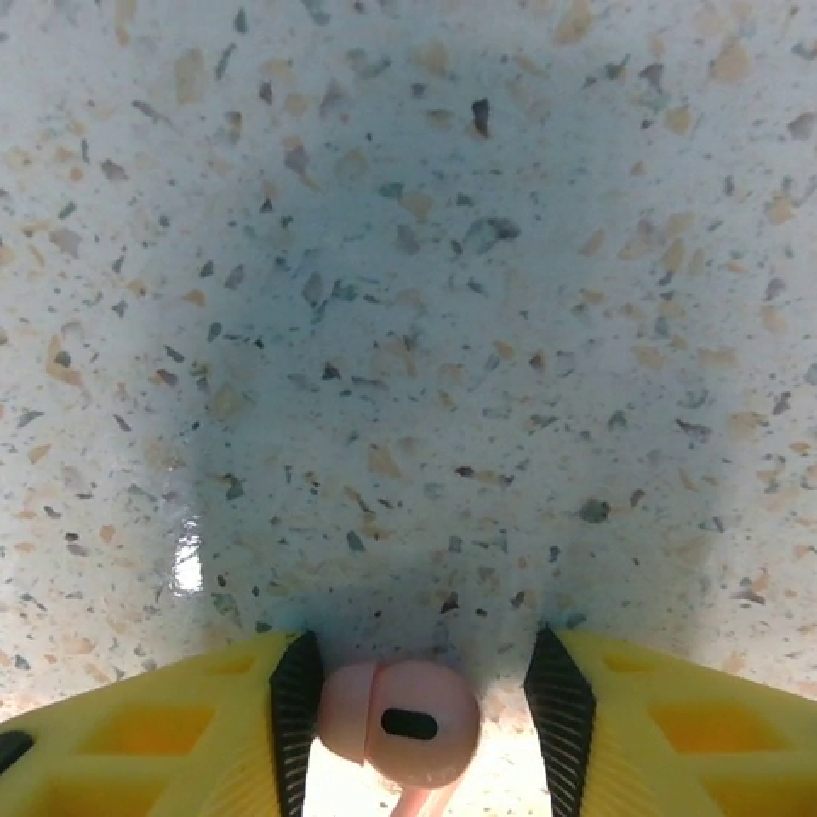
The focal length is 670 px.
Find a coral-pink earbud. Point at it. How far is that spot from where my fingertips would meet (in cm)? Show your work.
Where the fingertips would meet: at (427, 662), depth ≈ 9.3 cm
Coral-pink earbud: at (405, 719), depth ≈ 8.2 cm
Forward = object depth − fingertip depth = 8.2 − 9.3 = -1.1 cm
Right of the fingertips ≈ -0.3 cm
Down from the fingertips ≈ 0.3 cm
Distance = √(forward² + right² + down²) = √((-1.1)² + (-0.3)² + 0.3²) = 1.2 cm
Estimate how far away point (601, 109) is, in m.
0.069
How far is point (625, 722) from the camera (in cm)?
6.4
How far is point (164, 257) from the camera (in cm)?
7.6
